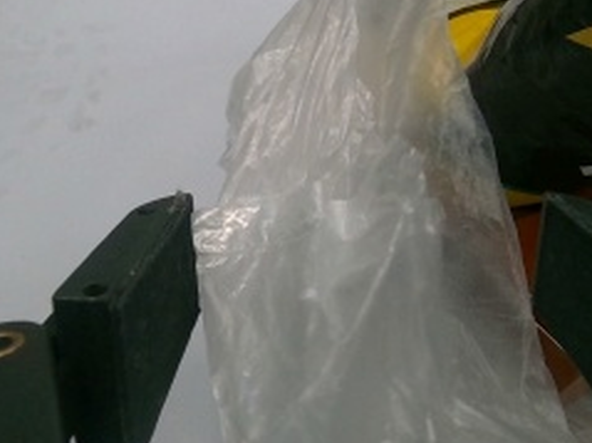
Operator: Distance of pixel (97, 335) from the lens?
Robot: 0.067 m
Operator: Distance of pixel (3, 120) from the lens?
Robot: 0.264 m
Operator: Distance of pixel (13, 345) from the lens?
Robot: 0.065 m
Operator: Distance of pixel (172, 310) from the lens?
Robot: 0.088 m
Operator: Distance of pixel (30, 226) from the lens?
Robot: 0.222 m
